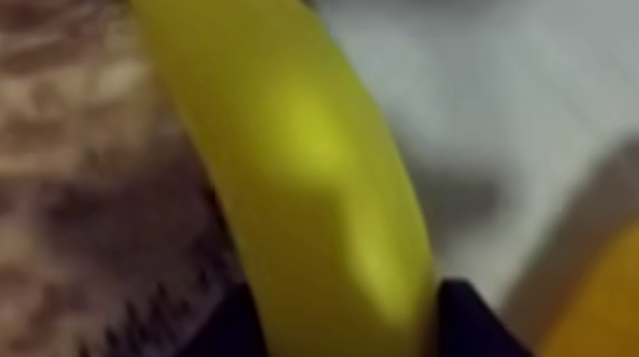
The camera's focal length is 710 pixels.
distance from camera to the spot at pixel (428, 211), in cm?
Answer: 25.0 cm
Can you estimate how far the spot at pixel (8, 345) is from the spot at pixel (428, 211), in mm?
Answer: 161 mm
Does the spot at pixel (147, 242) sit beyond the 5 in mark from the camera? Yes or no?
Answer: Yes
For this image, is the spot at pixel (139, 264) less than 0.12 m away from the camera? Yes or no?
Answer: No
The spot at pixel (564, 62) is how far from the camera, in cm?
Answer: 25.1 cm
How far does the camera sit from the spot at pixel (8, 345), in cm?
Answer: 23.3 cm
